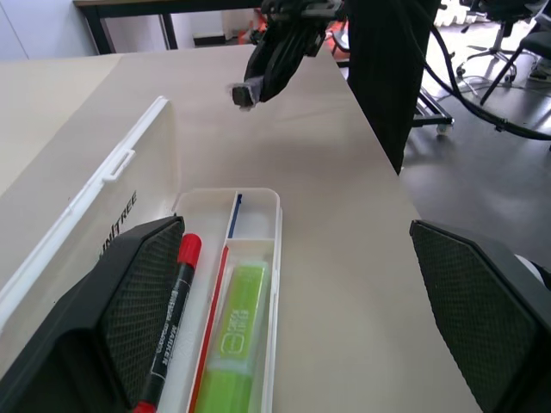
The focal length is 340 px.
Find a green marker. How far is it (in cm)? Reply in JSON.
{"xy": [226, 383], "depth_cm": 17.2}
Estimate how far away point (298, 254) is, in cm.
25.3
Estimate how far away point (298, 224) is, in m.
0.275
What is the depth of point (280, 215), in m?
0.274
